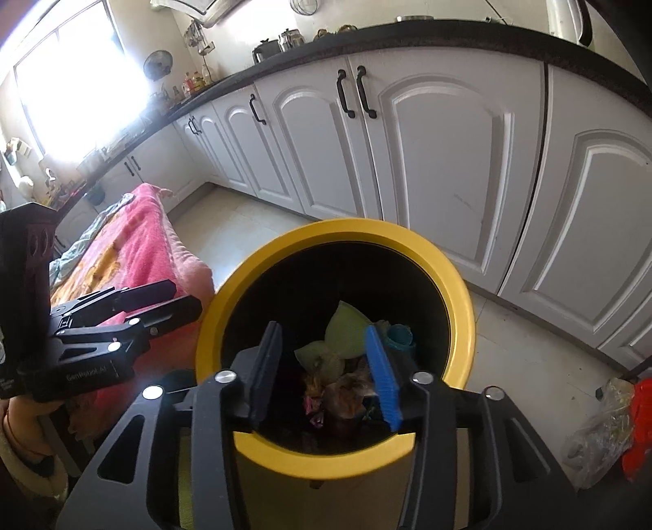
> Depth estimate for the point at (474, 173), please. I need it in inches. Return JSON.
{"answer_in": 16.0}
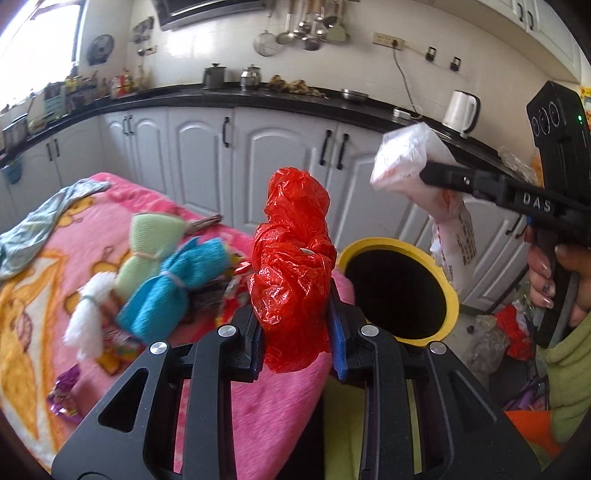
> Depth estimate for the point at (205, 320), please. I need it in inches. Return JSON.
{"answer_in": 9.5}
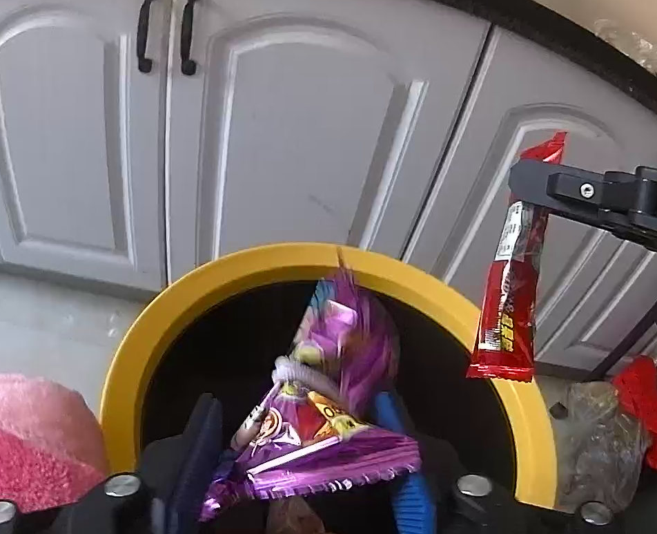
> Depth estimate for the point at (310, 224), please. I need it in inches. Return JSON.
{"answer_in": 26.0}
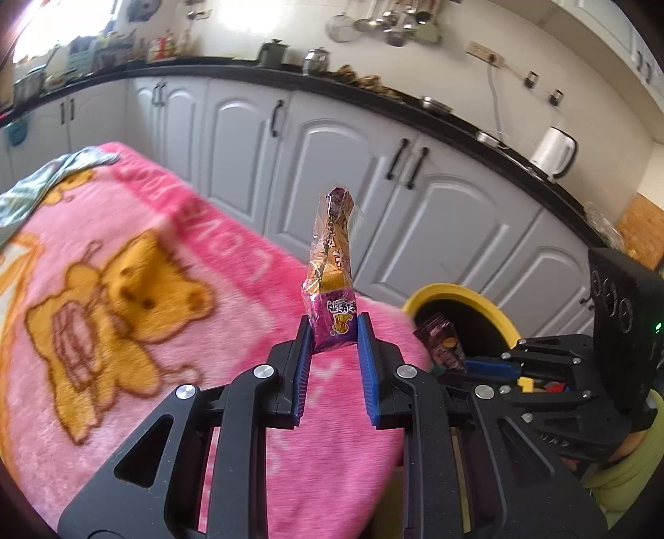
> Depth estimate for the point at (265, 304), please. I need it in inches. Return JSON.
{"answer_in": 9.2}
